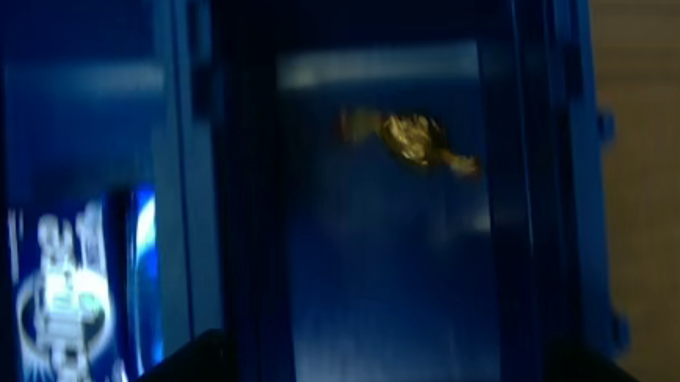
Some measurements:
**Question:** please estimate depth for the small gold foil-wrapped candy at (408, 138)
A rough figure will do.
**Answer:** 0.20m

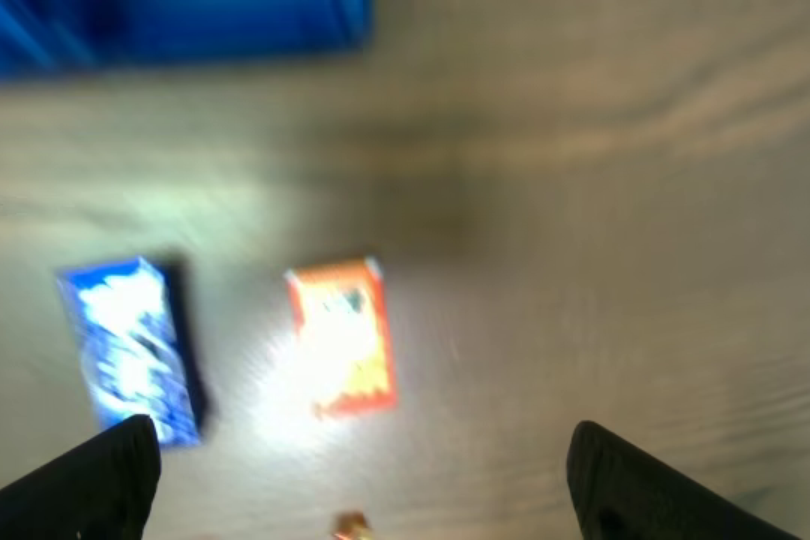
**Question:** please estimate depth for the blue gum pack at (129, 353)
A rough figure will do.
**Answer:** 0.18m

